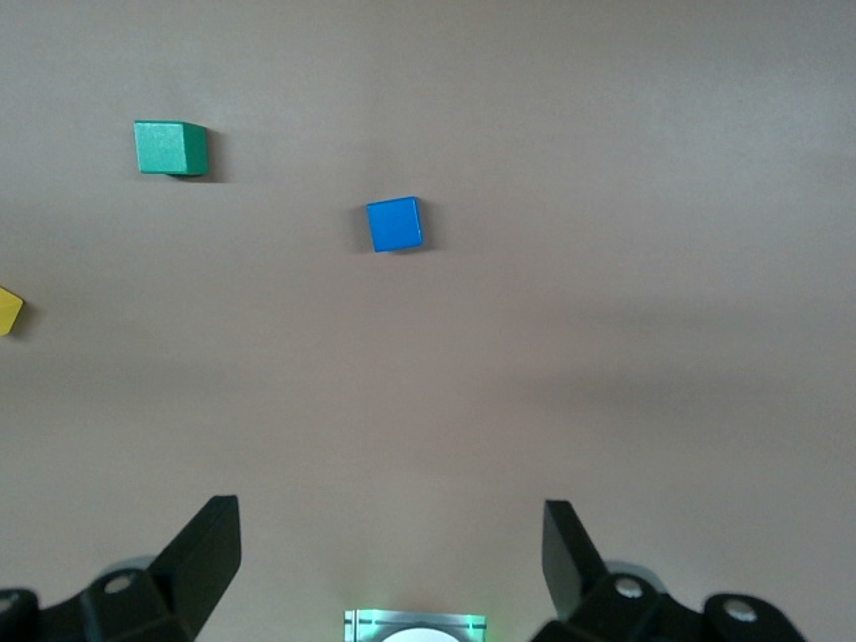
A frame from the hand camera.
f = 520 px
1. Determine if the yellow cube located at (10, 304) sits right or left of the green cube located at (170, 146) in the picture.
Left
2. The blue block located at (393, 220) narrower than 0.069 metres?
Yep
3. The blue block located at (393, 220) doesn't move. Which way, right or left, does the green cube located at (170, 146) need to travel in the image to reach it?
Right
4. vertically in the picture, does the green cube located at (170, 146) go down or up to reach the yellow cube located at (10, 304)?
Down
